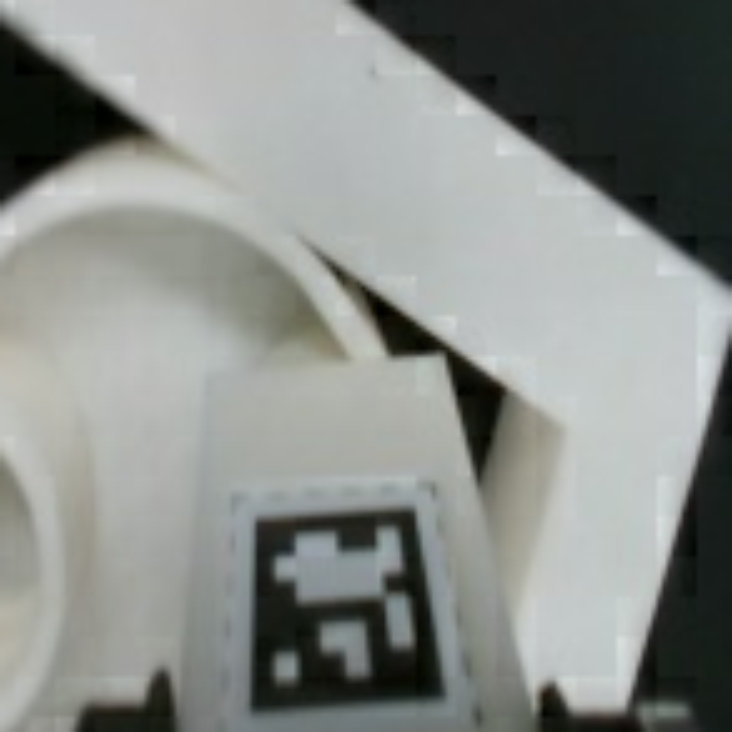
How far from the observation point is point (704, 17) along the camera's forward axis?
15.0 centimetres

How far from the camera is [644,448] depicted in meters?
0.13

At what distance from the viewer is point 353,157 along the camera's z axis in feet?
0.39

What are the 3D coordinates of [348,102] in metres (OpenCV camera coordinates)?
(-0.003, -0.022, 0.118)

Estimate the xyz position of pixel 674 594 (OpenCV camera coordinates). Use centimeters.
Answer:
(6.1, 2.6, 16.5)

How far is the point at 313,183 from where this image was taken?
11.9 centimetres

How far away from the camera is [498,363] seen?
0.13m

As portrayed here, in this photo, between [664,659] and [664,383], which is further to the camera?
[664,659]

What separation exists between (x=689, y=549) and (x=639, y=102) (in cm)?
5.1

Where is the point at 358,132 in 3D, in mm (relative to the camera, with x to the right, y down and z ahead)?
(-1, -20, 119)

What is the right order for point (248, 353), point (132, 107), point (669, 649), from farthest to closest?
point (669, 649) → point (248, 353) → point (132, 107)

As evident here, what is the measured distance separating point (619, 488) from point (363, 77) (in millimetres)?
56

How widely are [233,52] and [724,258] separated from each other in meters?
0.10

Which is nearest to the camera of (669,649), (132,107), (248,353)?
(132,107)

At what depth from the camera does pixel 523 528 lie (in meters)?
0.14

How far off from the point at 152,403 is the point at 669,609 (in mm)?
105

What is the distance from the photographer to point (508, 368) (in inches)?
4.97

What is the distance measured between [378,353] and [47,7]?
5.8 cm

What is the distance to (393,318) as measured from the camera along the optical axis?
0.464ft

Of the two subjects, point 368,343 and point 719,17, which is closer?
point 368,343

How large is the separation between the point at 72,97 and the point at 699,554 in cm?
13.1

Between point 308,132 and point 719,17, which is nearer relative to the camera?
point 308,132

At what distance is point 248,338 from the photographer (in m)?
0.14
